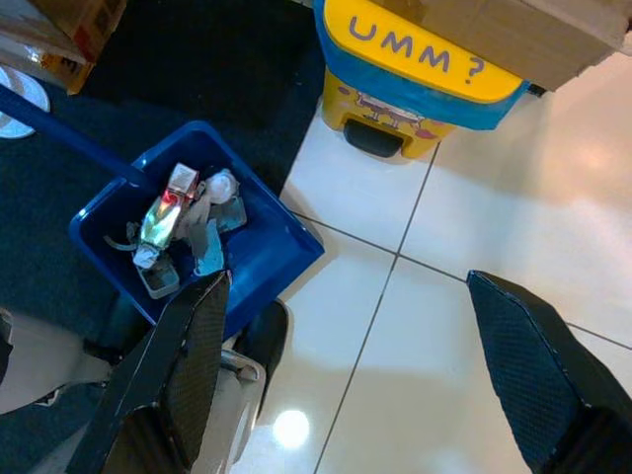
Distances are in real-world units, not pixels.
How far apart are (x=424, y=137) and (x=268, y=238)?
297 mm

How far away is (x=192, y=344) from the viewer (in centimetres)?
8.0

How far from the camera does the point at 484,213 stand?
717mm

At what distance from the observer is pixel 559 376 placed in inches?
2.83

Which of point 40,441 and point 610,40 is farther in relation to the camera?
point 40,441

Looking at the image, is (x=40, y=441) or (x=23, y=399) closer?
(x=23, y=399)

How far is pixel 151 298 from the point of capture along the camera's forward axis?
2.030 ft

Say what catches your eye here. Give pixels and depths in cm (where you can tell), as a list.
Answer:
- blue dustpan [259,259]: 66.6 cm
- white tiles [461,287]

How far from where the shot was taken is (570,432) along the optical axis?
68 mm

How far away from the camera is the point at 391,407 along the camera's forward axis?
66.5 centimetres

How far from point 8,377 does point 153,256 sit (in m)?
0.26

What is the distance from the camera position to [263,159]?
69.0 cm

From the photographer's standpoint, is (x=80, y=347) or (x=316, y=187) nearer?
(x=80, y=347)

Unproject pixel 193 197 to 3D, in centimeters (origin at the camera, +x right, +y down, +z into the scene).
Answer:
(-18.2, -5.1, 59.3)

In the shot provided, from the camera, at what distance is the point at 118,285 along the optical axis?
56.0 centimetres

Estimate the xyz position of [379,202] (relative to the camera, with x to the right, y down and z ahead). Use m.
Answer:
(0.115, -0.052, 0.703)

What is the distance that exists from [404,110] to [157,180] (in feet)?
1.19

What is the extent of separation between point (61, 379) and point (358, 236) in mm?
467
